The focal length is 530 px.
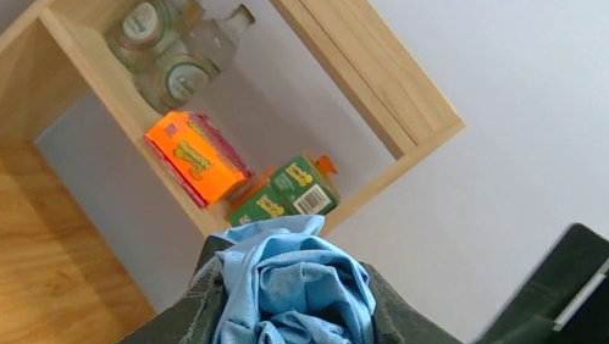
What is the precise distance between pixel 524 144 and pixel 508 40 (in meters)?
0.147

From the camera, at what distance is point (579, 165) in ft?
2.417

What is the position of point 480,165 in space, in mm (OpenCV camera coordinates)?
(251, -8, 758)

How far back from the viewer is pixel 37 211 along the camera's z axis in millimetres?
698

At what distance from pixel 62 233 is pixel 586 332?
654 millimetres

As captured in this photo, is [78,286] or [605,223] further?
[605,223]

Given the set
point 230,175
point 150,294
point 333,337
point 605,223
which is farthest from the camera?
point 150,294

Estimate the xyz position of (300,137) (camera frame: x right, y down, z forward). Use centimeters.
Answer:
(-0.6, -5.1, 80.5)

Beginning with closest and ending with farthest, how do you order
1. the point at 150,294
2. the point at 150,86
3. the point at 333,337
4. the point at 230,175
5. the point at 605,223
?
the point at 333,337 < the point at 230,175 < the point at 150,86 < the point at 605,223 < the point at 150,294

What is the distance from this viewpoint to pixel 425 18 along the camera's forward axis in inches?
30.43

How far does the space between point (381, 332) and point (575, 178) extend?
73.8cm

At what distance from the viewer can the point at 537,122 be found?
74.6cm

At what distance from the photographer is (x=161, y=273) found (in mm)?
793

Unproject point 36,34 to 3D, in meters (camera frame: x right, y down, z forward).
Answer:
(-0.307, -0.156, 0.610)

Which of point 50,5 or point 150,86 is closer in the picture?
point 50,5

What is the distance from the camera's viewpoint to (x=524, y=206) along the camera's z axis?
0.748m

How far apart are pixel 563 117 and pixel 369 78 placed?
0.365 meters

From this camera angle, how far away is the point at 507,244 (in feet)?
2.464

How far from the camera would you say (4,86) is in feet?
2.136

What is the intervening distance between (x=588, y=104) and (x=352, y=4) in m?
0.407

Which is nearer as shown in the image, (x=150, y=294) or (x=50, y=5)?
(x=50, y=5)

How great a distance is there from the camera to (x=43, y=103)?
74.3 centimetres
